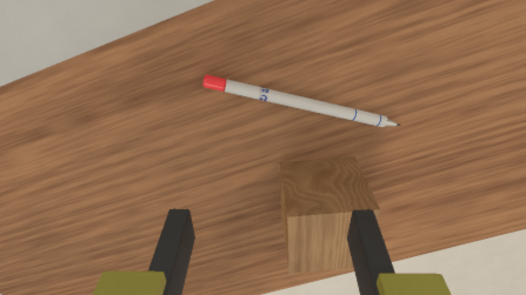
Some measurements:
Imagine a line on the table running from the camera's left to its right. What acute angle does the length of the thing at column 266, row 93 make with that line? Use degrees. 15
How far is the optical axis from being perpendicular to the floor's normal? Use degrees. 56
